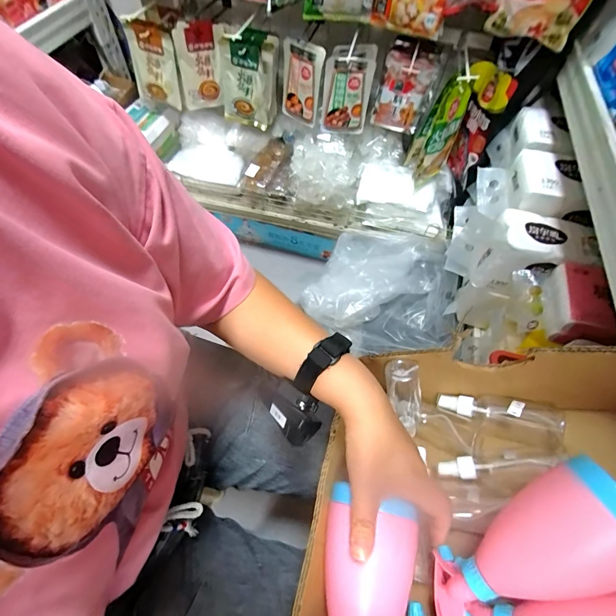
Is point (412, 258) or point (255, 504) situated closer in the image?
point (255, 504)

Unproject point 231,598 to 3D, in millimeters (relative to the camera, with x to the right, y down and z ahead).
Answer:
(-80, 305, 352)

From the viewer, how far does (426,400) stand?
43.8 centimetres

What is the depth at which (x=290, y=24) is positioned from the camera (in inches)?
39.91

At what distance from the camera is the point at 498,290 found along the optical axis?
74.9 cm

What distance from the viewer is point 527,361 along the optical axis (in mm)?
343

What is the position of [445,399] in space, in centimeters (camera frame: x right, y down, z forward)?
(17.2, 11.5, 42.2)

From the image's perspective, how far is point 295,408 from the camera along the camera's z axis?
324 millimetres

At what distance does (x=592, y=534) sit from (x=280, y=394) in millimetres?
267

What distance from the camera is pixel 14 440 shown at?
157 millimetres

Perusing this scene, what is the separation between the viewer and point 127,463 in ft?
0.715

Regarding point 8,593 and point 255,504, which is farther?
point 255,504

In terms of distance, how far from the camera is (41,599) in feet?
0.535

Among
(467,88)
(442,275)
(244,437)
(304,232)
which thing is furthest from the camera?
(304,232)

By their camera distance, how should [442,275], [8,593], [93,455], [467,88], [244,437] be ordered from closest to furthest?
[8,593], [93,455], [244,437], [467,88], [442,275]

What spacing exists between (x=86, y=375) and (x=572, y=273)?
2.449 feet

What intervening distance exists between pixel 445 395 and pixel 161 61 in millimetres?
994

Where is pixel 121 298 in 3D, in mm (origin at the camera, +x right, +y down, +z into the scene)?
(-110, -5, 202)

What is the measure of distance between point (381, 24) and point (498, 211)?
504mm

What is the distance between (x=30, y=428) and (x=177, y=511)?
0.258 metres

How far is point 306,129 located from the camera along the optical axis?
971 millimetres

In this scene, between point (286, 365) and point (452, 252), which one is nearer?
point (286, 365)

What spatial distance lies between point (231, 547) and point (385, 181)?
3.125 ft
